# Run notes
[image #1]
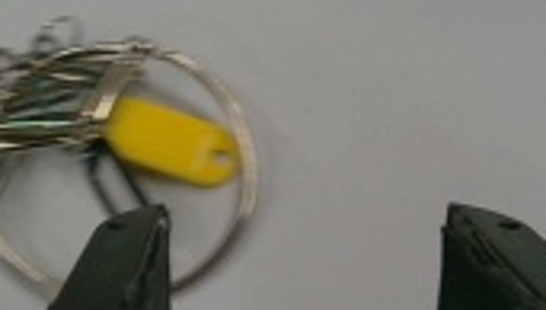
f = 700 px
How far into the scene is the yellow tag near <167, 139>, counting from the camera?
22.8 centimeters
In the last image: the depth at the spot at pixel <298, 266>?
21.6 centimeters
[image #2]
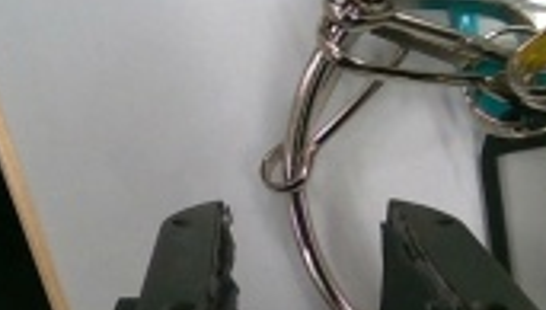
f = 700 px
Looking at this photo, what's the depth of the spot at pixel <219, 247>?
9.0 centimeters
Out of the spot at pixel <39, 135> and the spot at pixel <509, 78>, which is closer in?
the spot at pixel <509, 78>
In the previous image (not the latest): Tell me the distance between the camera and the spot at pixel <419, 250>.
21.8 centimeters
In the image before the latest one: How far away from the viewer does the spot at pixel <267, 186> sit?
22.9 centimeters
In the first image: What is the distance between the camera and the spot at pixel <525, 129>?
23.7 centimeters
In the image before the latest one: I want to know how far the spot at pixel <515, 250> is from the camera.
8.7 centimeters
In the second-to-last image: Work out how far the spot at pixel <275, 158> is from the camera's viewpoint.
23.4 centimeters
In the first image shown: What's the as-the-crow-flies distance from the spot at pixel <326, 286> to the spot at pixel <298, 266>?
1.1 centimeters
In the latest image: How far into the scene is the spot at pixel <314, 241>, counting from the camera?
12.8 centimeters
